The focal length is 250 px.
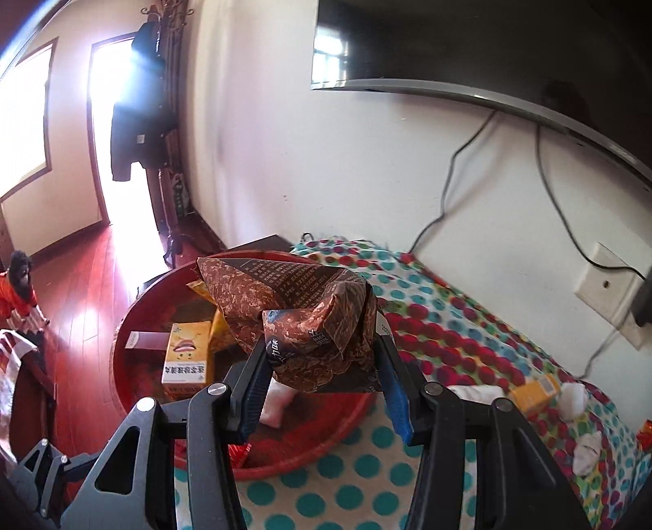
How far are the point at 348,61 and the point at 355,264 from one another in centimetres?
34.8

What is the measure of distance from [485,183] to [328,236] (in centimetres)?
41.0

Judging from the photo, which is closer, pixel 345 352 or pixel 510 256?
pixel 345 352

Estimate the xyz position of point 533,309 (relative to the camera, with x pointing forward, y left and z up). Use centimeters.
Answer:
(28.8, -32.3, -5.1)

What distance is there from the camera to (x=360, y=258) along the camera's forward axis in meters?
0.457

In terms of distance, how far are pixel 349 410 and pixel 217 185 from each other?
1.367 metres

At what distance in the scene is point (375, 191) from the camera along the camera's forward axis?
469mm

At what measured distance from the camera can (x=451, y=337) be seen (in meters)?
0.314

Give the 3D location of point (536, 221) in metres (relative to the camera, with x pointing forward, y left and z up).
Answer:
(0.250, -0.295, 0.076)

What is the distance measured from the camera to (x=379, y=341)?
0.106 metres

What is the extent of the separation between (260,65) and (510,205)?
2.713 feet

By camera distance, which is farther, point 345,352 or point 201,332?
point 201,332

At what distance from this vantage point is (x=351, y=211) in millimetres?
541

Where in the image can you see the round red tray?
[326, 440]

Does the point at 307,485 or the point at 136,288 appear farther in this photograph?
the point at 136,288

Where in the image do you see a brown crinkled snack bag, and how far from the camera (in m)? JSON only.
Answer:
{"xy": [301, 310], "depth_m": 0.108}

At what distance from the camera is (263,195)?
0.850 m

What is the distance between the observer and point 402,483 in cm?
16.1

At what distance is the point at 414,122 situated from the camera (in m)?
0.344
